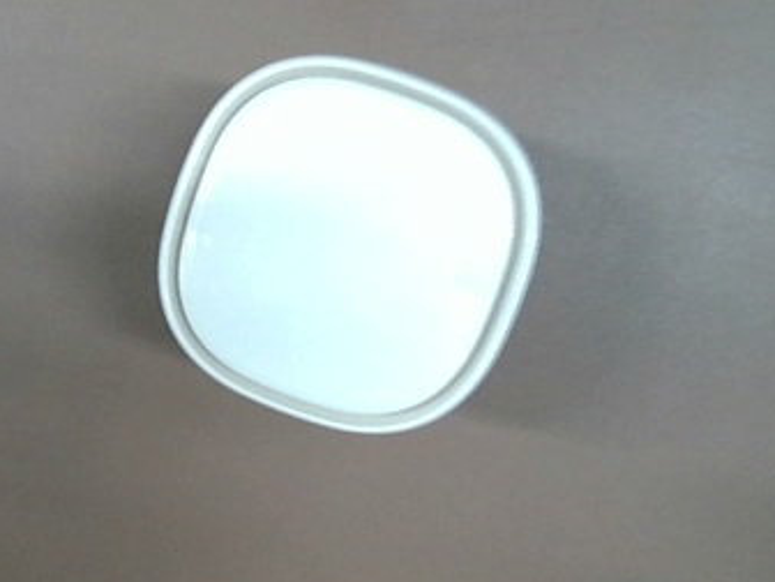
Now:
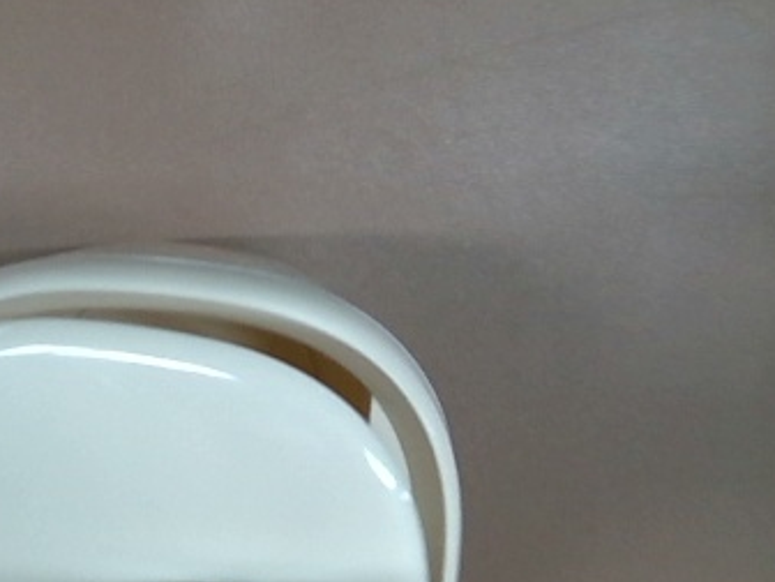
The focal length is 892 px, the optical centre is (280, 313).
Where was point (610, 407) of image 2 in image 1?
[656, 301]
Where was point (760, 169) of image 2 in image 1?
out of view
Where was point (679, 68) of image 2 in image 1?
[768, 68]
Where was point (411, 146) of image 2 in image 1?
[560, 80]
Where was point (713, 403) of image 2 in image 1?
[734, 317]
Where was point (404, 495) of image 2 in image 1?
[507, 225]
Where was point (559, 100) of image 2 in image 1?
[674, 71]
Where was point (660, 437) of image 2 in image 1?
[688, 333]
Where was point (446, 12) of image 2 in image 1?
out of view
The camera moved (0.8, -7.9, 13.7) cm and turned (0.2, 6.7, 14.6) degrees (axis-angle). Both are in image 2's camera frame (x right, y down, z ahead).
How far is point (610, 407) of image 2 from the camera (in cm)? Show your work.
Match in image 1: (656, 301)
Lens distortion: small
Without the rotation = (656, 301) rotated by (-0.2, -6.7, -14.6) degrees = (525, 227)
Shift in y = 227 − 407 = -180 px
Pixels from centre = 227 − 313 = -86 px
Depth = (focal length × move down − pixels from centre × move ahead) ÷ shift = (892 × (-7.9) − (-86) × 13.7) ÷ (-180) = (-7046.8 − (-1178.2)) ÷ (-180) = -5868.6 ÷ (-180) = 32.6 cm
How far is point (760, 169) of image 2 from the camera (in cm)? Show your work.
Match in image 1: out of view, so can't triangulate
Depth ≈ 31.1 cm
